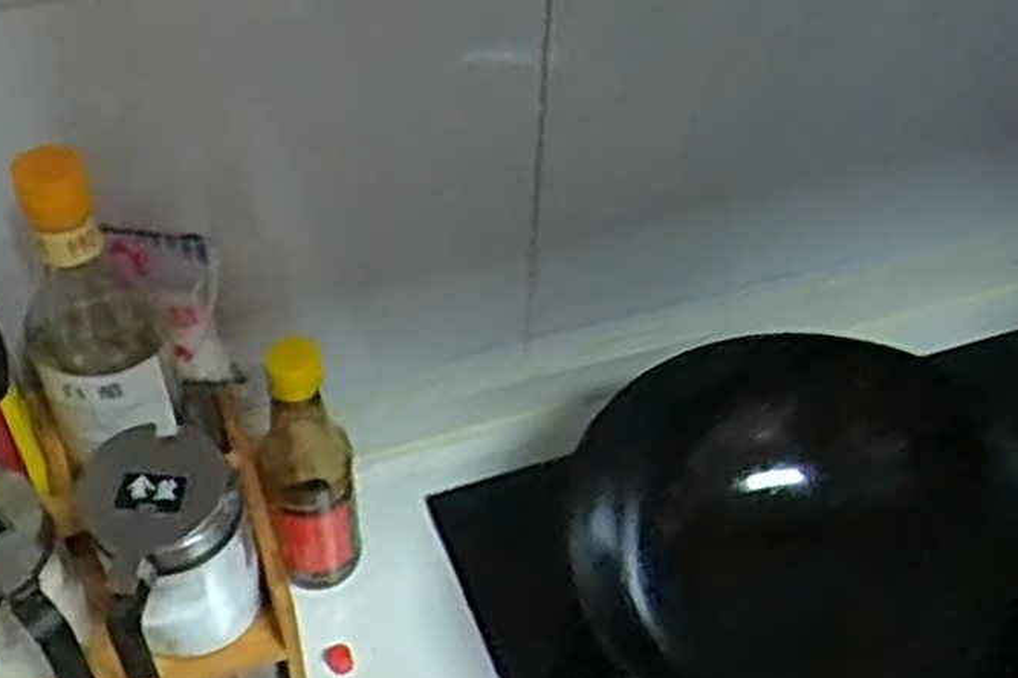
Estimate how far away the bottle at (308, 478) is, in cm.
70.6
